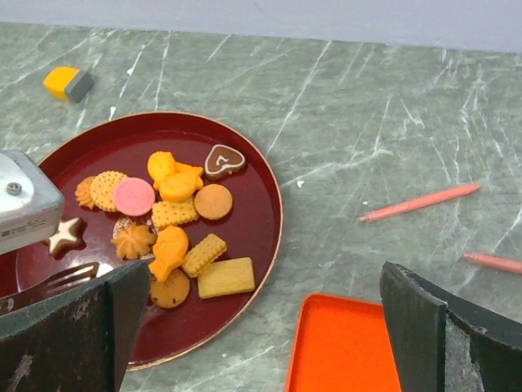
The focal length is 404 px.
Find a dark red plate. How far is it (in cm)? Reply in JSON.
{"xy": [257, 222], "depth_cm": 43.6}
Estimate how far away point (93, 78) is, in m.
0.564
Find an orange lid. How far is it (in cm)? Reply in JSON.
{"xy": [343, 382], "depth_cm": 35.8}
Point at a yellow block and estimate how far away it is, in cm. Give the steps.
Pixel: (66, 82)
Edge pixels: (63, 99), (74, 66)
Apparent span = sqrt((74 - 63)**2 + (99 - 66)**2) = 35 px
Physical span ~ 4.9 cm
Depth = focal length * physical span / apparent span = 404 * 4.9 / 35 = 56.6 cm
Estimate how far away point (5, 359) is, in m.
0.073
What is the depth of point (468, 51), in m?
0.560
